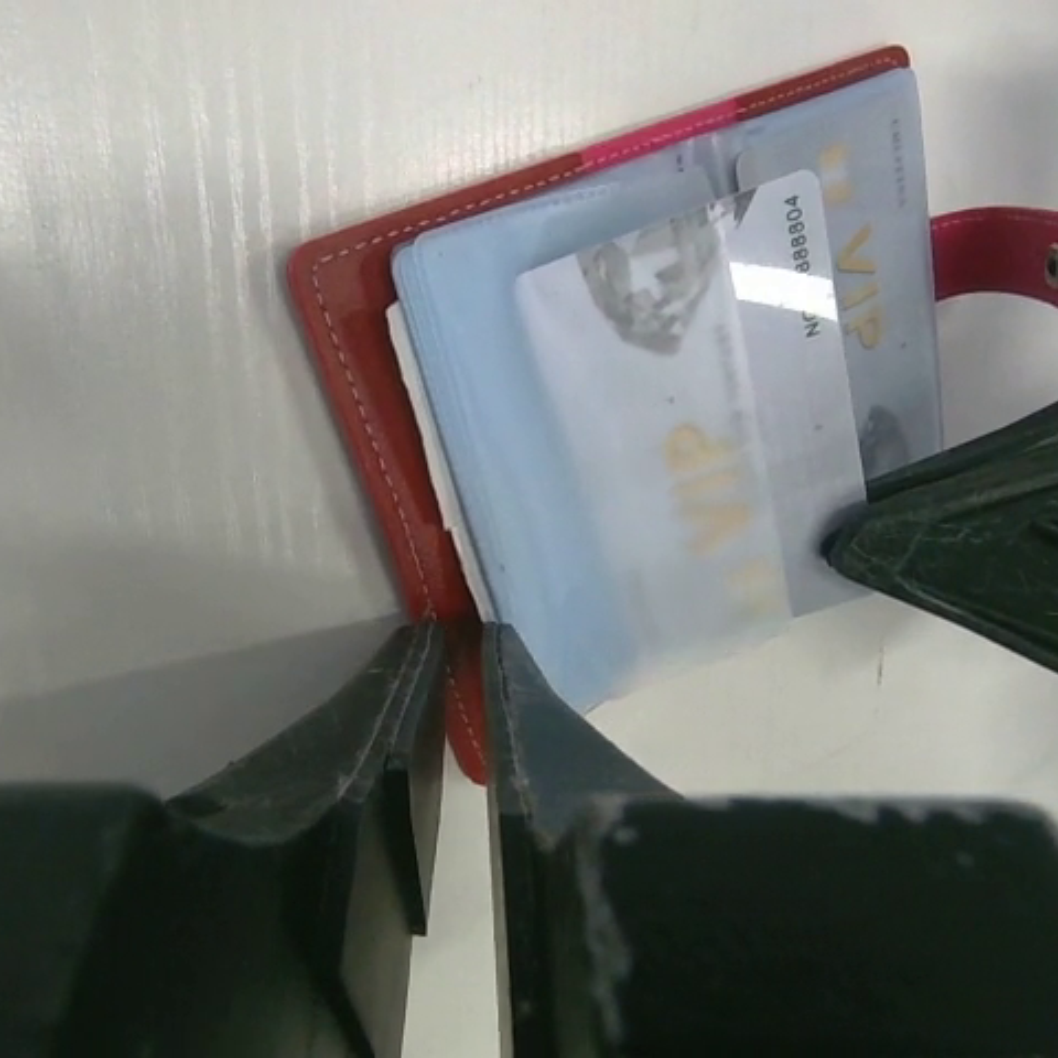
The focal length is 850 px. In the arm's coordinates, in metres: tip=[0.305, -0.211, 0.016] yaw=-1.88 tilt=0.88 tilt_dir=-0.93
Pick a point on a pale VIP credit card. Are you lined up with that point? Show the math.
Pale VIP credit card: at (860, 148)
Where the gripper would land, going straight down: (418, 619)
Gap right in the picture: about 0.096 m
Gap up in the picture: about 0.091 m
Picture right, in the arm's axes = (cos(yaw), sin(yaw)) = (cos(-1.88), sin(-1.88)) = (-0.304, -0.953)
Picture up, in the arm's axes = (-sin(yaw), cos(yaw)) = (0.953, -0.304)
Move = gap right * picture right + gap up * picture up = 0.096 * (-0.304, -0.953) + 0.091 * (0.953, -0.304) = (0.058, -0.119) m
Goal = tip + move = (0.305, -0.211) + (0.058, -0.119) = (0.363, -0.330) m
Length of the move = sqrt(0.058^2 + (-0.119)^2) = 0.132 m
Lined up (within 0.02 m)? 0.132 >= 0.02, so no
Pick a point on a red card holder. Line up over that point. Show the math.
Red card holder: at (1001, 247)
Where the gripper would land, going straight down: (418, 619)
Gap right in the picture: about 0.145 m
Gap up in the picture: about 0.075 m
Picture right, in the arm's axes = (cos(yaw), sin(yaw)) = (cos(-1.88), sin(-1.88)) = (-0.304, -0.953)
Picture up, in the arm's axes = (-sin(yaw), cos(yaw)) = (0.953, -0.304)
Move = gap right * picture right + gap up * picture up = 0.145 * (-0.304, -0.953) + 0.075 * (0.953, -0.304) = (0.027, -0.161) m
Goal = tip + move = (0.305, -0.211) + (0.027, -0.161) = (0.332, -0.372) m
Length of the move = sqrt(0.027^2 + (-0.161)^2) = 0.163 m
Lined up to begin with (within 0.02 m)? 0.163 >= 0.02, so no
